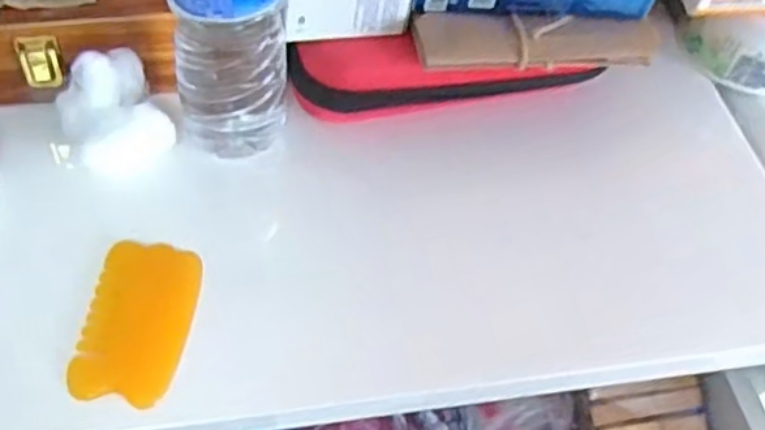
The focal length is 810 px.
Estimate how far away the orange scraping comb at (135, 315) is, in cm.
42.4
